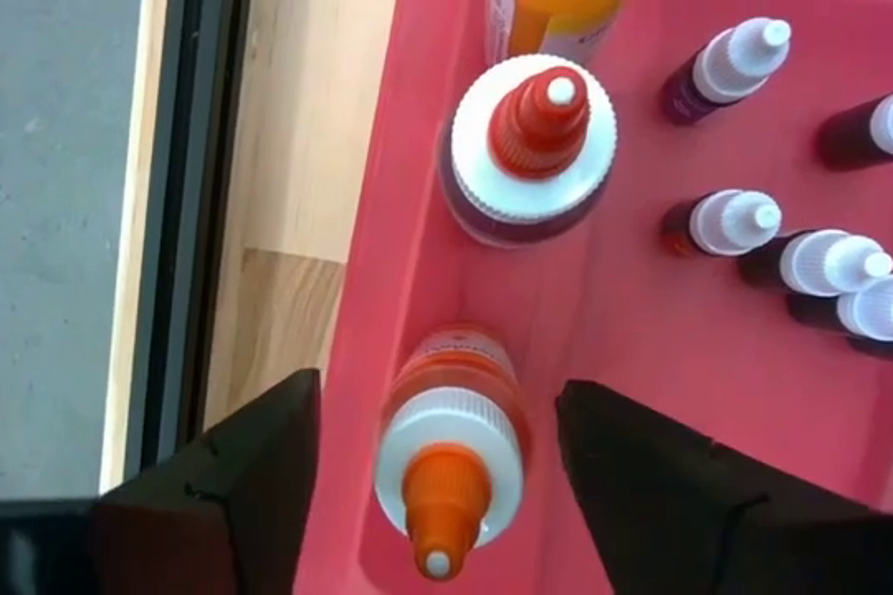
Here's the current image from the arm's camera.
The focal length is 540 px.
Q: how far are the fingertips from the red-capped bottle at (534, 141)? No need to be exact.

approx. 6 cm

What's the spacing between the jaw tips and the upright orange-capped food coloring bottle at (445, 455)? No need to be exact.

approx. 2 cm

